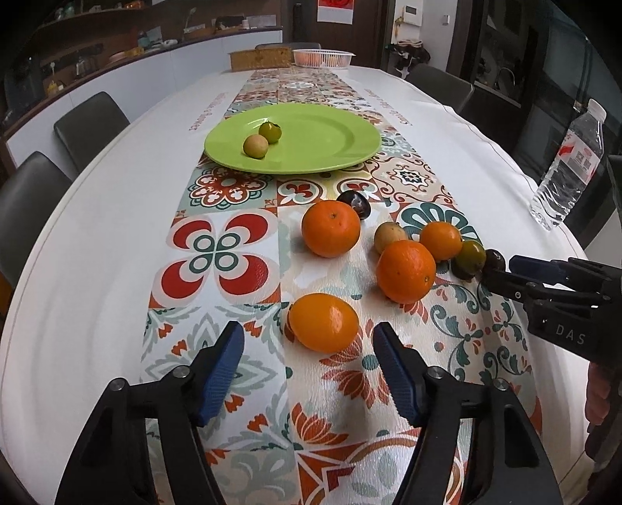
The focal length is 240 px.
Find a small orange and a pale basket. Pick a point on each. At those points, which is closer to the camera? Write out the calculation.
Small orange: at (324, 323), depth ≈ 11.9 cm
Pale basket: at (324, 58), depth ≈ 71.0 cm
Compare the depths: 11.9 < 71.0
Closer to the camera: small orange
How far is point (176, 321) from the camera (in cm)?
14.2
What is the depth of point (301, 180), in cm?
22.9
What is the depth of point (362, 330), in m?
0.143
